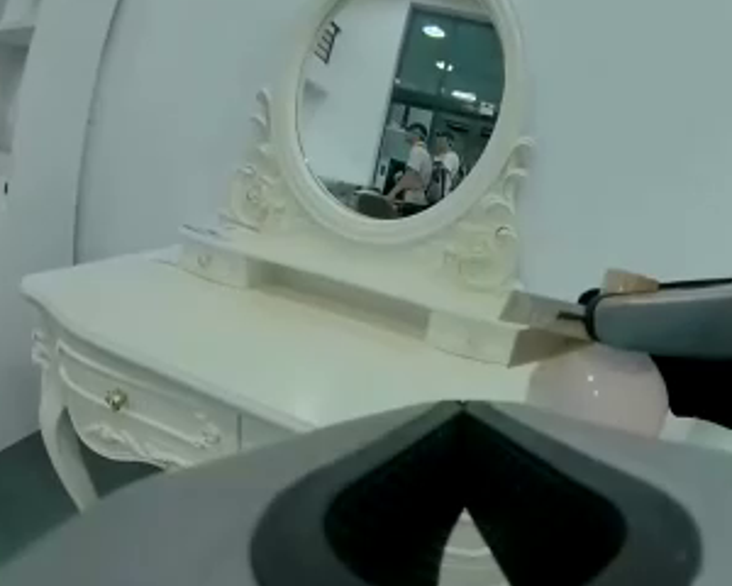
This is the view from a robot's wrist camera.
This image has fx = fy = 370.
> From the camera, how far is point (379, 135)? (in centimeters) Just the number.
75.4
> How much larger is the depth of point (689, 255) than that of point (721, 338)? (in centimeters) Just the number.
49.0
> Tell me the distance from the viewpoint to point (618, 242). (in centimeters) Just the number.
63.8
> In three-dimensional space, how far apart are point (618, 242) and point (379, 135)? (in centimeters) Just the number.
56.8
